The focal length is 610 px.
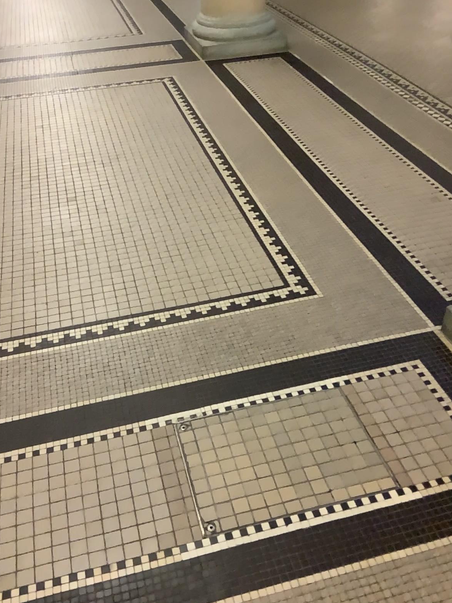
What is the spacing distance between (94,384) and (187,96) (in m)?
2.81

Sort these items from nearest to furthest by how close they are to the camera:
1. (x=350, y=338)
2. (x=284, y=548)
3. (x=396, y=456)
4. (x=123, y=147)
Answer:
(x=284, y=548)
(x=396, y=456)
(x=350, y=338)
(x=123, y=147)

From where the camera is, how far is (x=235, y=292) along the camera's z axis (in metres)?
2.42

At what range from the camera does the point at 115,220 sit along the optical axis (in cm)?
291

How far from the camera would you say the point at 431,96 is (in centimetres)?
411

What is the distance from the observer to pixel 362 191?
3049 mm

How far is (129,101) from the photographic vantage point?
4.21 meters

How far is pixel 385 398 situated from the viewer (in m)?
1.94

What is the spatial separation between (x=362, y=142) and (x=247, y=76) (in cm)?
145

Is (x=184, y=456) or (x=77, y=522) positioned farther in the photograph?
(x=184, y=456)

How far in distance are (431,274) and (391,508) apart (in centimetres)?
112

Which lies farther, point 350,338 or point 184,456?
point 350,338

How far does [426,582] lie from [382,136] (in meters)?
2.73

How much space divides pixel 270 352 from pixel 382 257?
77 cm

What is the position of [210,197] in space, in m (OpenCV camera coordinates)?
(-0.08, -0.52, 3.05)

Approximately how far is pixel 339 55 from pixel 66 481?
431 cm

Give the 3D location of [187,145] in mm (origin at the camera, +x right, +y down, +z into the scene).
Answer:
(-230, -921, 3577)

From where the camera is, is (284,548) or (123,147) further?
(123,147)

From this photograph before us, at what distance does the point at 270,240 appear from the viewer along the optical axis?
2700 millimetres

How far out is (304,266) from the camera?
2.54 m

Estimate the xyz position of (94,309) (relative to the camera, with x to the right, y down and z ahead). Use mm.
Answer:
(-509, 30, 2358)

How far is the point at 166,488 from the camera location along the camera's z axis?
66.8 inches

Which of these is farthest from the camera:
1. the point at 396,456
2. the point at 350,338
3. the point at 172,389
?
the point at 350,338
